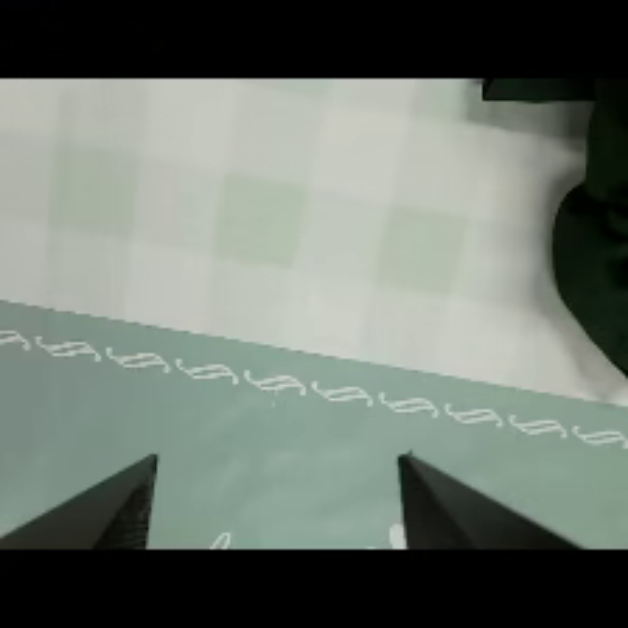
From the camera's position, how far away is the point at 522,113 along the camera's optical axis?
1.005ft

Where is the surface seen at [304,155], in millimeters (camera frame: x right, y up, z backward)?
(15, 92, -306)

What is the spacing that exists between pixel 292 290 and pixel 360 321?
3.8 cm

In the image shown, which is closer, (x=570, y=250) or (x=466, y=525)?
(x=466, y=525)

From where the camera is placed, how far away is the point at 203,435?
0.345 m

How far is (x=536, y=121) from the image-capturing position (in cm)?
30.8

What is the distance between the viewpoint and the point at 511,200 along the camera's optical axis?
12.44 inches

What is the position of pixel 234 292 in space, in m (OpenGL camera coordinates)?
(-0.019, 0.028, -0.323)

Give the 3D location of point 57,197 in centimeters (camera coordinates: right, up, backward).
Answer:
(-10.3, 7.2, -30.7)

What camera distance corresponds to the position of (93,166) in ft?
0.998

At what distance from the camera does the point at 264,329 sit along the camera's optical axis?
32.9cm

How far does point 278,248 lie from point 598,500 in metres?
0.229

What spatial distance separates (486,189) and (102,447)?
0.238m

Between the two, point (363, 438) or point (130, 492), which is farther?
point (363, 438)

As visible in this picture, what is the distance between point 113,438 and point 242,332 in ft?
0.298

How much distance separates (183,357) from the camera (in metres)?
0.333

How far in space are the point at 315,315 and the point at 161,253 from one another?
0.273 feet

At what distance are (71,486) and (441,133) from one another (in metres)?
0.264

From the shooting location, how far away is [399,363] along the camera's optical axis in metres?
0.337

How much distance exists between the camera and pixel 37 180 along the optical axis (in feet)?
1.001
